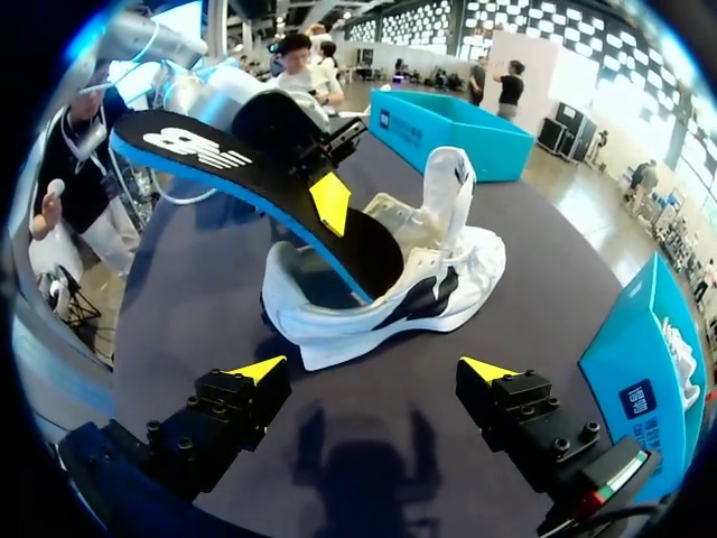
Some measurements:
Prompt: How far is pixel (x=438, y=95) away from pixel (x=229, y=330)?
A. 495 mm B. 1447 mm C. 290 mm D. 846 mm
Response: D

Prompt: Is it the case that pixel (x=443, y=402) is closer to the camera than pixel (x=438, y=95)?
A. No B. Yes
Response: B

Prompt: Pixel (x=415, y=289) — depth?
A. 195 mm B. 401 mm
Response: A

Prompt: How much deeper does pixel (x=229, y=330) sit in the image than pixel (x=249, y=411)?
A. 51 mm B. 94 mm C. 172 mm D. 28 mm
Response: C

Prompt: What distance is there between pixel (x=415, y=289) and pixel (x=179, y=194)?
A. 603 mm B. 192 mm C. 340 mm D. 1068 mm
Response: A

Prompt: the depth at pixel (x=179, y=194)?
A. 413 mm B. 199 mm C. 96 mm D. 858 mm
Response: A

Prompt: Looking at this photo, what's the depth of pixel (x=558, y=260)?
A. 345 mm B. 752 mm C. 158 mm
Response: A

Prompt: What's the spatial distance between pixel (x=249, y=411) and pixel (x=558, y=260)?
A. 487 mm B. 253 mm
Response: A

